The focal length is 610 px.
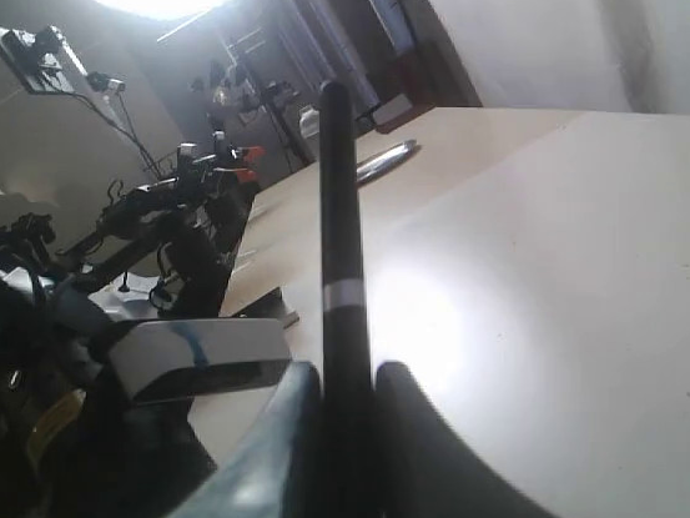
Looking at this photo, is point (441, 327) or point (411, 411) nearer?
point (411, 411)

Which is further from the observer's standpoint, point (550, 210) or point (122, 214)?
point (122, 214)

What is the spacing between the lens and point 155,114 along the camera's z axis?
3534 mm

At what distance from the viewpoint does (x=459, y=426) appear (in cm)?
42.3

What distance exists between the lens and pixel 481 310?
55.8 cm

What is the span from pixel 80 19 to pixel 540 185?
333.9cm

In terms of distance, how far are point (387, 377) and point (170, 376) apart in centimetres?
15.4

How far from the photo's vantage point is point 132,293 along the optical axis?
1.914m

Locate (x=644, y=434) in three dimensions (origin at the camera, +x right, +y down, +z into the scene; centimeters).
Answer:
(15.7, 9.2, 33.1)

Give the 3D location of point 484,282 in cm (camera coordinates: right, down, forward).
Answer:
(13.7, 2.3, 60.8)

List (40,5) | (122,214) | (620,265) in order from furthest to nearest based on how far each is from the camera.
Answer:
(40,5)
(122,214)
(620,265)

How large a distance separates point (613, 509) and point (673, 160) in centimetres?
44.8

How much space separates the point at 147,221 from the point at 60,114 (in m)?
2.288

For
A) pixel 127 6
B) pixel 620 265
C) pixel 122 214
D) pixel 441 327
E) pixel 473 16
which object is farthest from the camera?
pixel 127 6

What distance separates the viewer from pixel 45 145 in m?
3.419

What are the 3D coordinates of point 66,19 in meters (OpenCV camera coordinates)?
(-1.523, -1.312, 3.345)

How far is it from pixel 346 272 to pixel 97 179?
3.636 metres

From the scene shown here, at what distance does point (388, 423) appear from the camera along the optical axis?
9.5 centimetres

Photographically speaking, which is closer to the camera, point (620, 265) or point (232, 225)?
point (620, 265)

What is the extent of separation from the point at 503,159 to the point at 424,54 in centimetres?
167.4

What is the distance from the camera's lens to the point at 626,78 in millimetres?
1070

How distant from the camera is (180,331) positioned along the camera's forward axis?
25.3 cm

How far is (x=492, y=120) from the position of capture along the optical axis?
133.8 centimetres
